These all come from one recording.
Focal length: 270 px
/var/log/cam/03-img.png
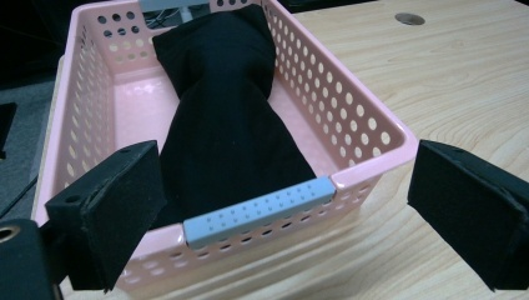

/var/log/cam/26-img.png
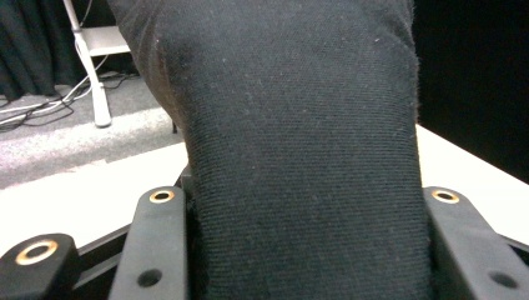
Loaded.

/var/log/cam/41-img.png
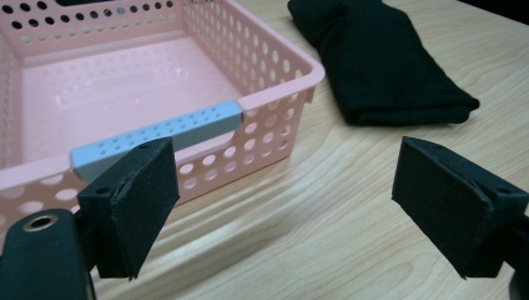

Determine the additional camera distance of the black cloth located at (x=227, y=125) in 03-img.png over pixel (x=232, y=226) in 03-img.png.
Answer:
Around 75 millimeters.
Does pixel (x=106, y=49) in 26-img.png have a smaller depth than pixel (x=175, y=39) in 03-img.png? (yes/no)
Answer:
No.
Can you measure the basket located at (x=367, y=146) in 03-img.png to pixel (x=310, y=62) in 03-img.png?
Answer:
Around 99 millimeters.
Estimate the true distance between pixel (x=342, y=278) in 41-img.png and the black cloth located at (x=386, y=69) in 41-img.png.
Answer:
Around 200 millimeters.
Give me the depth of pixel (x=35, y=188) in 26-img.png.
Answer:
Around 298 millimeters.
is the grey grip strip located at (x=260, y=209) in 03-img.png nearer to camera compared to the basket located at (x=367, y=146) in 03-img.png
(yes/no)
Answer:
Yes.
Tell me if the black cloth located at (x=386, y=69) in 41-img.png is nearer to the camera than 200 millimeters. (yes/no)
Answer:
No.
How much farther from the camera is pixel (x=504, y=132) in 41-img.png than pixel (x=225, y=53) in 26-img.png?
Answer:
210 millimeters.
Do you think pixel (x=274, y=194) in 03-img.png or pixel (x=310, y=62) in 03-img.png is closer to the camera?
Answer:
Pixel (x=274, y=194) in 03-img.png.
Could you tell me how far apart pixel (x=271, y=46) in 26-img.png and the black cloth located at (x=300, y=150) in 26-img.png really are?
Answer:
Around 27 millimeters.
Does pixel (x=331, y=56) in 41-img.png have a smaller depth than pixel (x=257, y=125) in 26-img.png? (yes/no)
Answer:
No.
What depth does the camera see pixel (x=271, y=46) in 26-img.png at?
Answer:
Around 68 millimeters.
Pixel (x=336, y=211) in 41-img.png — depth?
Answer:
Around 202 millimeters.
